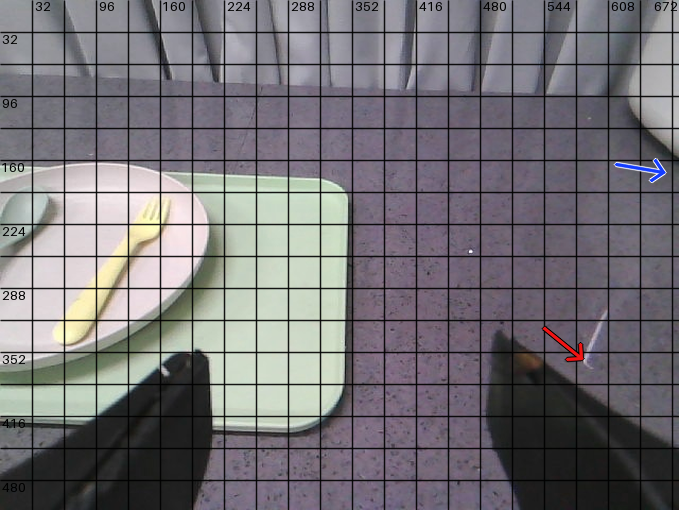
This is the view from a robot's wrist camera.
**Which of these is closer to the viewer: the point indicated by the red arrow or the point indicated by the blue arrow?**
the point indicated by the red arrow

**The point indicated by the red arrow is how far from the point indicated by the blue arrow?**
29.8 cm

